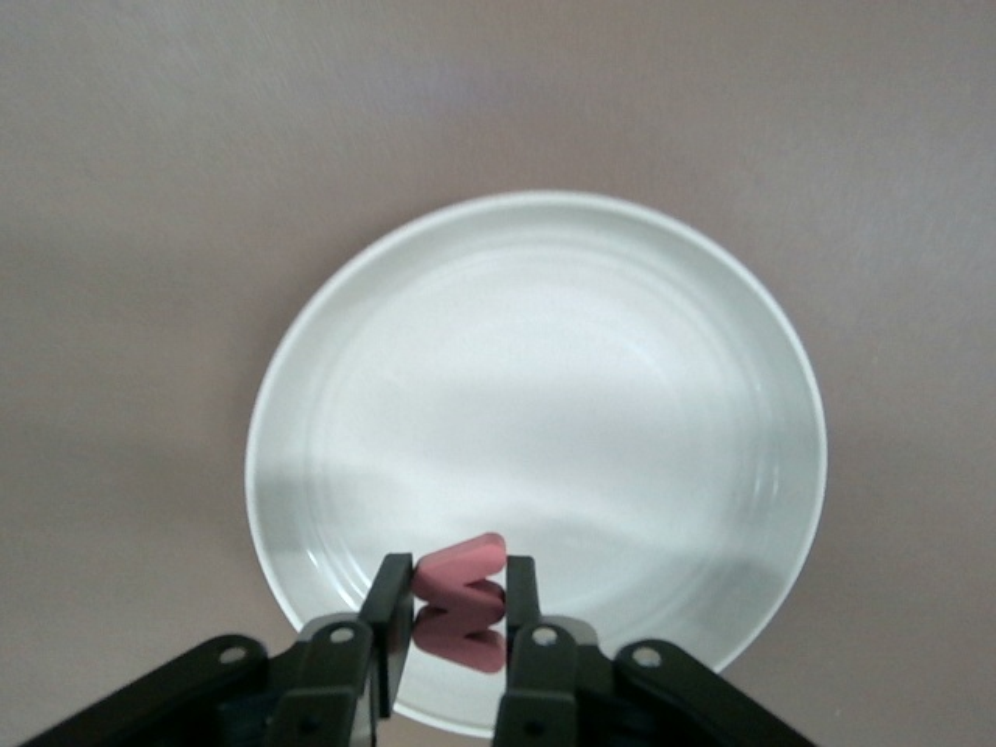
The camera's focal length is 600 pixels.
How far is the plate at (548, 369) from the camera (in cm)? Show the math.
Real size ≈ 18.9 cm
Opposite edges: (259, 393), (826, 448)
Size in pixels = √((826 - 259)² + (448 - 393)²) = 570 px
Distance = focal length × real size / size in pixels = 600 × 18.9 / 570 = 19.9 cm
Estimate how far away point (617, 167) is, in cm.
20.6
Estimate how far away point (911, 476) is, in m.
0.24
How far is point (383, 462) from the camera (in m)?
0.22
